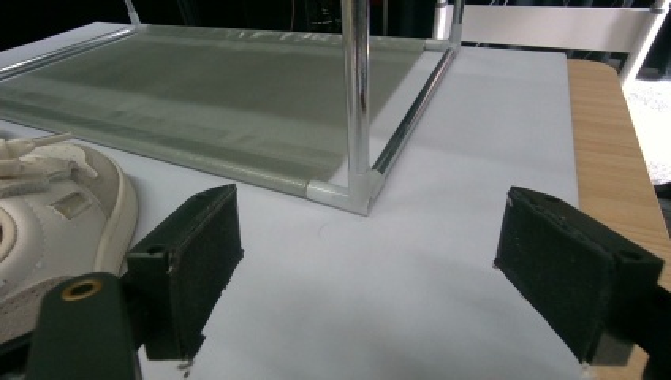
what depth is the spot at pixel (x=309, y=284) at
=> Roughly 15.2 centimeters from the viewpoint.
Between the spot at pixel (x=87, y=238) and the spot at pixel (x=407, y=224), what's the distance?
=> Straight line: 14.6 centimeters.
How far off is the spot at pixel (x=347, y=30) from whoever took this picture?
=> Its depth is about 13.2 centimeters.
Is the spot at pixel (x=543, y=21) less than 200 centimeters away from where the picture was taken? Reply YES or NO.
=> YES
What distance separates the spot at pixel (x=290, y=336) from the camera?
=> Somewhere near 13.4 centimeters.
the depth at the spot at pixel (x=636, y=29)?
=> I'd estimate 126.3 centimeters.
